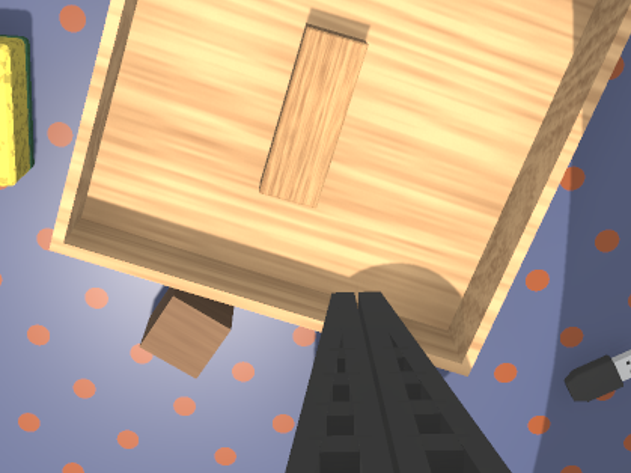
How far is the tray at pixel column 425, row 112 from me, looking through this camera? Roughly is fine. 35 cm
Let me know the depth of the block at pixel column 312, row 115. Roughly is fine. 34 cm
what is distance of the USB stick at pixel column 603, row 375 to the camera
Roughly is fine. 40 cm
